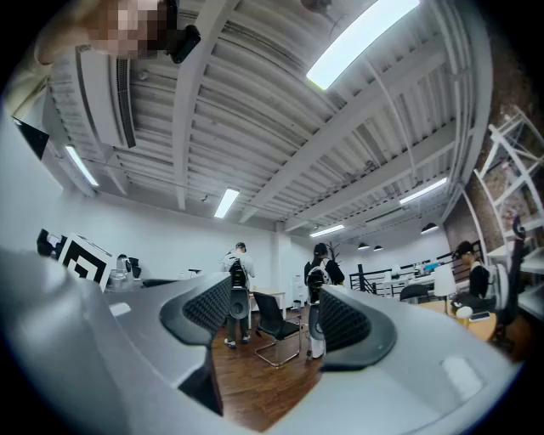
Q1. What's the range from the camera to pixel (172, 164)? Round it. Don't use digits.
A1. one hundred ninety centimetres

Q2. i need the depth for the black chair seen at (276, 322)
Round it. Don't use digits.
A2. one hundred seventeen centimetres

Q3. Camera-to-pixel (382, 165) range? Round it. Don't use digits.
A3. one hundred eighty-three centimetres

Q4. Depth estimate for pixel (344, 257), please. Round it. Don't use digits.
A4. three hundred sixty-seven centimetres

